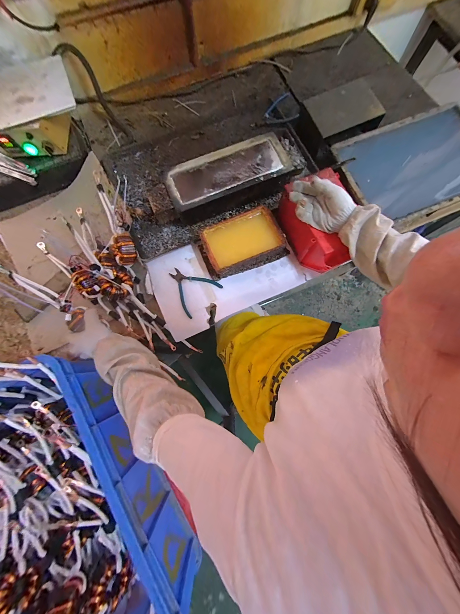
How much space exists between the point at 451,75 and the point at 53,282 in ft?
5.507

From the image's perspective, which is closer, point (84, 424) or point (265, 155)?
point (84, 424)

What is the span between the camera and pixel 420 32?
84.9cm

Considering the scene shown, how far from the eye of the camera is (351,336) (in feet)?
1.011

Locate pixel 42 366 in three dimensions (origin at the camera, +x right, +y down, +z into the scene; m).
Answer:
(-0.389, 0.123, 0.432)

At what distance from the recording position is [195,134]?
2.274ft

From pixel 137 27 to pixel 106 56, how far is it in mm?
126

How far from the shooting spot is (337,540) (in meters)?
0.118

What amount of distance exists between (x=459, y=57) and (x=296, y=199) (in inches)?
43.85

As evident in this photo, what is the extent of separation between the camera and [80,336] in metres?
0.460

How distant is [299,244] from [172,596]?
2.658 feet

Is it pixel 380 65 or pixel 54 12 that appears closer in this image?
pixel 54 12

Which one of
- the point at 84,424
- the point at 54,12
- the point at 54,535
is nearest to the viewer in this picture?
the point at 84,424

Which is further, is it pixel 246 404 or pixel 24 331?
pixel 24 331

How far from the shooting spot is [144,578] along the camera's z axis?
0.345 m

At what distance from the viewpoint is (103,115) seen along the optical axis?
72.6cm

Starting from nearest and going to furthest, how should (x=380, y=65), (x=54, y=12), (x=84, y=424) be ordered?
1. (x=84, y=424)
2. (x=54, y=12)
3. (x=380, y=65)

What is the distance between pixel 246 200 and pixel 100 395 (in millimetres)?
654

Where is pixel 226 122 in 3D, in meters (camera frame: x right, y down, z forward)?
(-0.011, -0.625, 0.705)

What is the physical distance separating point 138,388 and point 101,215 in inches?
22.27

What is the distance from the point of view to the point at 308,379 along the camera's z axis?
261 millimetres

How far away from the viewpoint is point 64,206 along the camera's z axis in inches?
26.25

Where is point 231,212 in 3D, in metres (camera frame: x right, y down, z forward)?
(0.004, -0.286, 0.632)
